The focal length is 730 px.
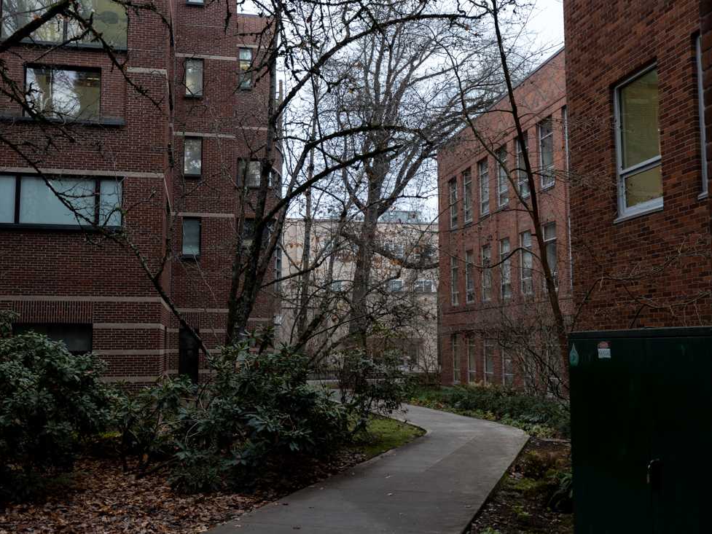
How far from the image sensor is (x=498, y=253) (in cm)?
2777

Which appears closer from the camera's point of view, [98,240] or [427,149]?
[427,149]

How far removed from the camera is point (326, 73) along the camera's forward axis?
49.7ft

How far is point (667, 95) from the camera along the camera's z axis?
9.84 metres

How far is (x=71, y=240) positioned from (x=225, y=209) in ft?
31.2

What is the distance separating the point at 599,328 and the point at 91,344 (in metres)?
12.5

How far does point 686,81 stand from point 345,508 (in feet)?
22.4

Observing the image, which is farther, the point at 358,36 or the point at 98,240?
the point at 98,240

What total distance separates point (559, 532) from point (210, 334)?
69.0 ft

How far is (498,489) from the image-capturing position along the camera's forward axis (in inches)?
389

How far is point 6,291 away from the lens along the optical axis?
17.5 m

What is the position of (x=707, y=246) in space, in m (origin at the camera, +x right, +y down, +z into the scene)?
(4.23, -0.25, 8.89)

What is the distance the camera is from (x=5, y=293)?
57.3 feet

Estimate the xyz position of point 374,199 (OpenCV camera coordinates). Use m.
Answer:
(0.44, -1.57, 17.17)

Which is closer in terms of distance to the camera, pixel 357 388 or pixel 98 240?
pixel 357 388

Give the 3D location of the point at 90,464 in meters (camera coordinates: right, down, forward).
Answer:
(-4.22, 3.14, 11.58)

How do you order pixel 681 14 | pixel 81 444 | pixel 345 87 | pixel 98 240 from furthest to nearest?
pixel 98 240 → pixel 345 87 → pixel 81 444 → pixel 681 14

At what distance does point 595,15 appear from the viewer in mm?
11434

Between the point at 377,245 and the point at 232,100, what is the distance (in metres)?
8.00

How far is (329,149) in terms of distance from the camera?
51.1 ft

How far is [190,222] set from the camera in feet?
88.9

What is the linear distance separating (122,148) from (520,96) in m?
12.7

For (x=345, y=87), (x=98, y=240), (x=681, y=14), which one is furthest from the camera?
(x=98, y=240)
